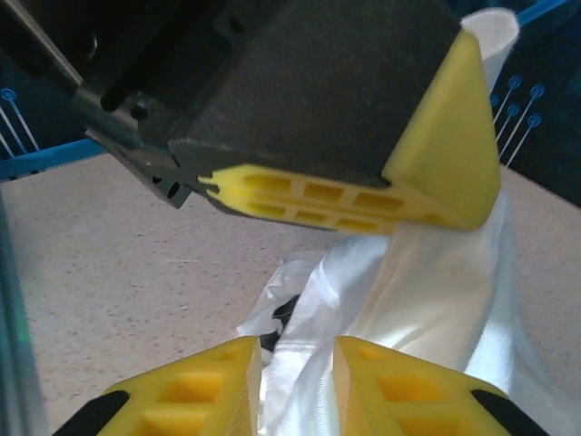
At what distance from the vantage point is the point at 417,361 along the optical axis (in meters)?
0.074

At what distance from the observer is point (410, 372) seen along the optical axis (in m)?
0.071

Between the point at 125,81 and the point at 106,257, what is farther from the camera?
the point at 106,257

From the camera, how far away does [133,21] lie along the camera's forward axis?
6.6cm

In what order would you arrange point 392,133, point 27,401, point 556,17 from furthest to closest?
point 556,17 > point 27,401 > point 392,133

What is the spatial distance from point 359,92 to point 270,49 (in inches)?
0.66

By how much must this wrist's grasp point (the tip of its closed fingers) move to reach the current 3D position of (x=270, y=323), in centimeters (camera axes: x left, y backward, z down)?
(2.2, -25.6, 6.6)

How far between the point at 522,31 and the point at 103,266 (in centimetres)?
65.8

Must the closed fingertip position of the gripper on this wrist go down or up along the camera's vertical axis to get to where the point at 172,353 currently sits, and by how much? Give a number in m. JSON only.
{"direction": "down", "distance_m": 0.094}

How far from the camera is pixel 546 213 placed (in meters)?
0.521

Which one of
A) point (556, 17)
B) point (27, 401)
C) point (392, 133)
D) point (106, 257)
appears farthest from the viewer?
point (556, 17)

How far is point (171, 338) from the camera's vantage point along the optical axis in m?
0.356

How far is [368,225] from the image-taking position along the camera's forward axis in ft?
0.282

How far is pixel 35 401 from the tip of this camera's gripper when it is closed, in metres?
0.335

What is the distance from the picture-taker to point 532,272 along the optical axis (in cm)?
44.0

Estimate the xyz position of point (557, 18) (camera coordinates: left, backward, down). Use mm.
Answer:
(-361, -479, -275)

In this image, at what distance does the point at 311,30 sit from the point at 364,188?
0.096 ft

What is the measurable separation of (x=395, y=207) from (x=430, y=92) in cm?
2.3

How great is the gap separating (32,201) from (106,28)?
0.527 meters

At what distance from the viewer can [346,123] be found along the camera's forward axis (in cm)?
6.1

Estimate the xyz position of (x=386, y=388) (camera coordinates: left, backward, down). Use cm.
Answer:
(-1.9, -7.1, 3.4)

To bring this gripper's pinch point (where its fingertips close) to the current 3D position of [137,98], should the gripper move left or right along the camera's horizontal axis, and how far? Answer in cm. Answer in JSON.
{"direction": "left", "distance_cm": 3.0}

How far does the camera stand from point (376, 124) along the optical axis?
2.40 inches

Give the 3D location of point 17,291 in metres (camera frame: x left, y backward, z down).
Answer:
(0.300, -0.385, 0.076)

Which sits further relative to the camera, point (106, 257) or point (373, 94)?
point (106, 257)

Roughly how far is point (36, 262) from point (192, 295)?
0.193 m

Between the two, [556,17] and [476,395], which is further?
[556,17]
